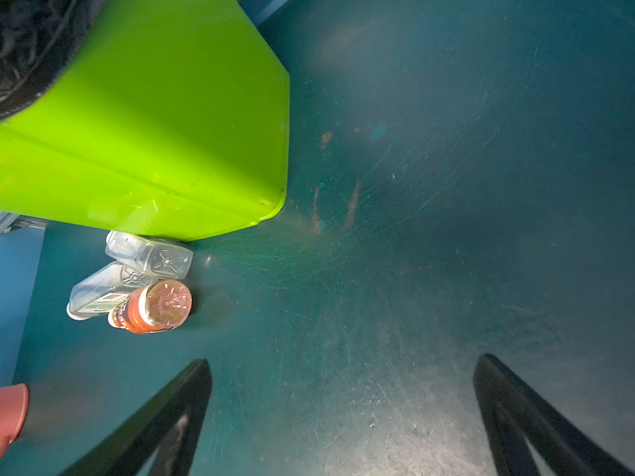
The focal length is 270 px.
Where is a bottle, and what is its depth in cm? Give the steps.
Position in the image: (156, 308)
Edges: (142, 288), (157, 331)
Apparent size = √((157 - 142)² + (331 - 288)²) = 46 px
Actual size ≈ 5.3 cm
Distance from the camera = focal length × actual size / apparent size = 270 × 5.3 / 46 = 31.1 cm
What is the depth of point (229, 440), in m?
0.28
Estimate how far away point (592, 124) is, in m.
0.21
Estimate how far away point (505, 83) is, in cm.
24.9
